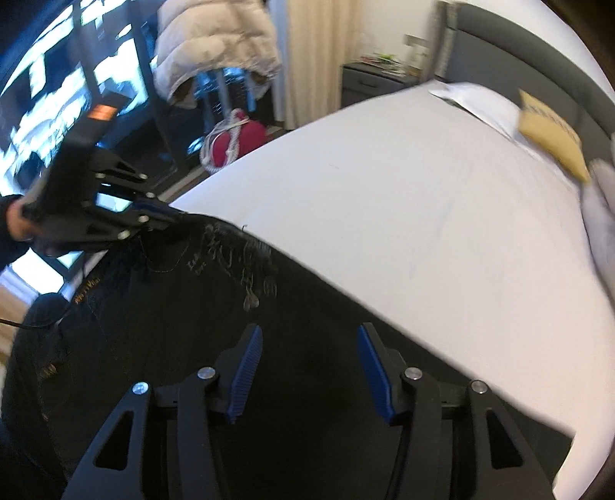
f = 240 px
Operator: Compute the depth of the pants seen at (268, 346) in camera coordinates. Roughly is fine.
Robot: Roughly 21 centimeters
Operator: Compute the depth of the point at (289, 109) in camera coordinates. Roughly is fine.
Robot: Roughly 121 centimeters
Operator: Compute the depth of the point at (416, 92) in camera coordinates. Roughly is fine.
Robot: Roughly 69 centimeters
